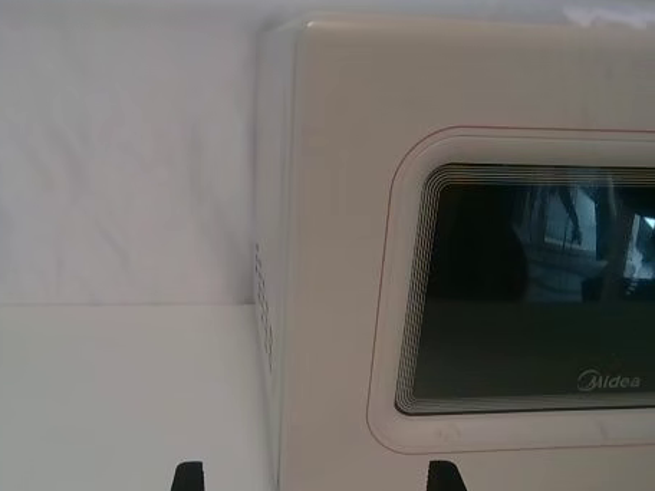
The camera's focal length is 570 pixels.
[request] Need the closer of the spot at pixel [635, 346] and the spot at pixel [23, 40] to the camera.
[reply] spot at pixel [635, 346]
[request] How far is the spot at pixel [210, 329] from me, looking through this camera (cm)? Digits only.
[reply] 52.1
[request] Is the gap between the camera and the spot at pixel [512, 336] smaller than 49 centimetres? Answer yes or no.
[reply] yes
